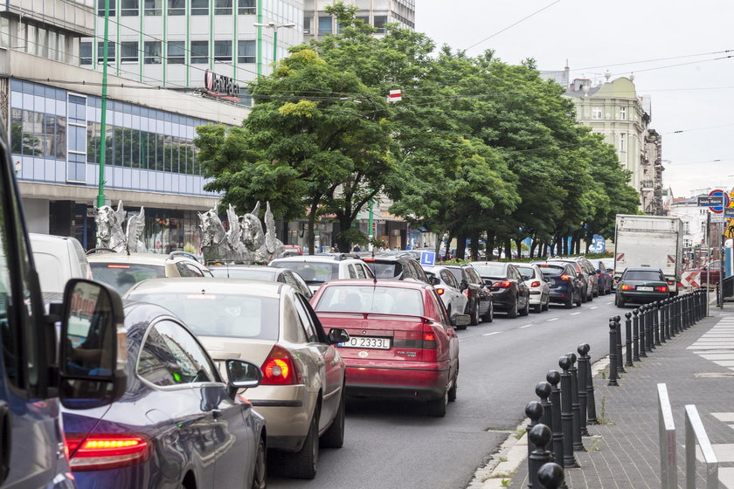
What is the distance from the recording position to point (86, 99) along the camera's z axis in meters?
55.3

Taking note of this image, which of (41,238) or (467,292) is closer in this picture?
(41,238)

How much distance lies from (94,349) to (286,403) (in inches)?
214

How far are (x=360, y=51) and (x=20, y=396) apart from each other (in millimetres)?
48783

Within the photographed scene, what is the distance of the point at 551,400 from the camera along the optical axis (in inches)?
364

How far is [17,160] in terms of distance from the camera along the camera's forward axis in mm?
49031

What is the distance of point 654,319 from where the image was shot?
22.1m

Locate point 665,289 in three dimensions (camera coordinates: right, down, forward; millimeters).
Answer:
(10708, 1615, 42219)

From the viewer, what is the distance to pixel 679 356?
19891 millimetres

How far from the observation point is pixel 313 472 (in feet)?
28.6

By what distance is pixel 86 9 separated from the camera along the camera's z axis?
56719 mm

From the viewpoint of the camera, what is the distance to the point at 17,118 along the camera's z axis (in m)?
49.6

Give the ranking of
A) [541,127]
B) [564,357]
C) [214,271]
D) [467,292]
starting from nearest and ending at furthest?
1. [564,357]
2. [214,271]
3. [467,292]
4. [541,127]

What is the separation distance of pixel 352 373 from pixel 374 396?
0.33 metres

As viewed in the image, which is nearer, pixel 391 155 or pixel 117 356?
pixel 117 356

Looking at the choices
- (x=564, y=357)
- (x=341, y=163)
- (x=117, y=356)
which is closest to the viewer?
(x=117, y=356)

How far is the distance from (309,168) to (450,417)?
2942cm

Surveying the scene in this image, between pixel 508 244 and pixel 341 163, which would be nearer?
pixel 341 163

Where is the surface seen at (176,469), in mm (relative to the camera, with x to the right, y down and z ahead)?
(-767, 908, 4746)

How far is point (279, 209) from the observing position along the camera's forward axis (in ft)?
142

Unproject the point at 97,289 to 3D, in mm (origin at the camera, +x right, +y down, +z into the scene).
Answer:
(-652, 109, 2848)

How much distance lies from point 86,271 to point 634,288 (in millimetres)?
32037

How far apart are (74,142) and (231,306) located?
47.8 m
